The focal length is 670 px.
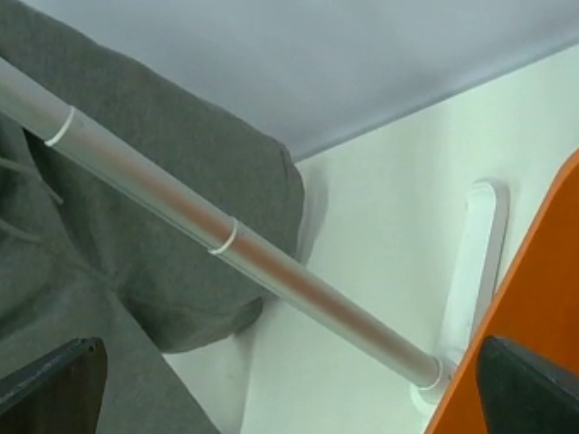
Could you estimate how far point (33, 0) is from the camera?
704 millimetres

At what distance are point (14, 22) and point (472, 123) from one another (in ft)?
1.363

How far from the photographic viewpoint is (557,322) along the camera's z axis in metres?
0.369

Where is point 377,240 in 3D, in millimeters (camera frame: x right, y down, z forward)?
(86, 24, 657)

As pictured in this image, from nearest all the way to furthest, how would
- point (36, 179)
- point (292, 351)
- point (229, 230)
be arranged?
point (229, 230)
point (36, 179)
point (292, 351)

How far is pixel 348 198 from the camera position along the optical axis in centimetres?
72.2

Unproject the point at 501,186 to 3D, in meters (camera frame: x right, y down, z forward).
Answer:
(0.183, -0.026, 0.578)

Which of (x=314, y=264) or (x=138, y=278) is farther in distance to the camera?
(x=314, y=264)

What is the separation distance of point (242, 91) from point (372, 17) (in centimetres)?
17.9

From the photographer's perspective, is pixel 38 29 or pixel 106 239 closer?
pixel 38 29

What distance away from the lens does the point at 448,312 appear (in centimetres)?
53.7

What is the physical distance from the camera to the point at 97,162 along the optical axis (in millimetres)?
308

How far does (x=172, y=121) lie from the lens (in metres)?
0.581

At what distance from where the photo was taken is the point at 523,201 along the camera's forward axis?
567 millimetres

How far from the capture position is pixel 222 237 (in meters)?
0.355

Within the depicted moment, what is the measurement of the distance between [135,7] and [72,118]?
1.427ft

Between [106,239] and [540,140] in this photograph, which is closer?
[106,239]

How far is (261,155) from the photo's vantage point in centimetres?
66.2

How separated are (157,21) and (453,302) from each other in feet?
1.371

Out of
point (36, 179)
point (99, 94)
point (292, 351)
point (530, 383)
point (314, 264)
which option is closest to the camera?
point (530, 383)

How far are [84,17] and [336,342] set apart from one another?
427 millimetres

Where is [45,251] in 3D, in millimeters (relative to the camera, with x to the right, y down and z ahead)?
(-179, 25, 489)

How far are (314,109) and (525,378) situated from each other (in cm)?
67.9
